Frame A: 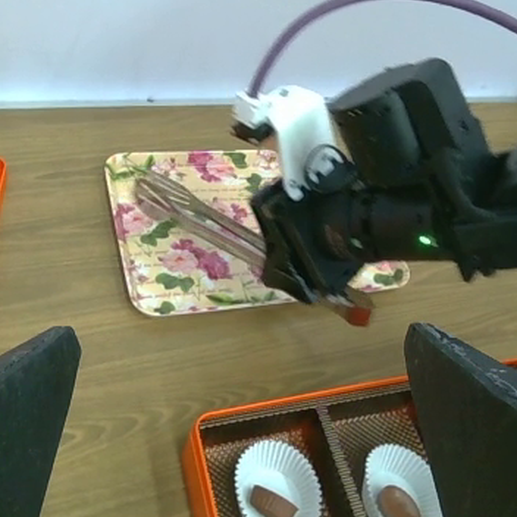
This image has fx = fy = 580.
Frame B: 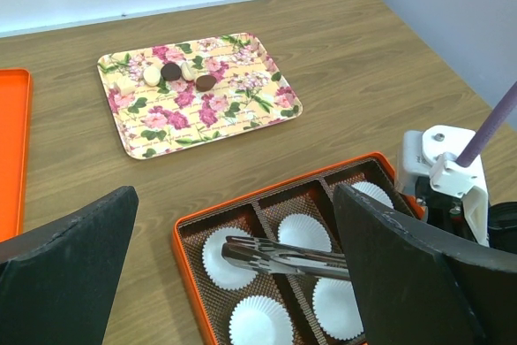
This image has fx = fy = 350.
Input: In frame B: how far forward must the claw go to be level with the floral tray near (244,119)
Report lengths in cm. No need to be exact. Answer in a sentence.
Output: The remaining forward travel before the fingers are even with the floral tray near (244,119) is 31 centimetres.
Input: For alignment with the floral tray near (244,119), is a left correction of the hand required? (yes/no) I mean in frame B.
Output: no
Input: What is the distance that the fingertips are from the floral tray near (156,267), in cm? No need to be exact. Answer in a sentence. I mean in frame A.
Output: The Euclidean distance from the gripper fingertips to the floral tray near (156,267) is 41 centimetres.
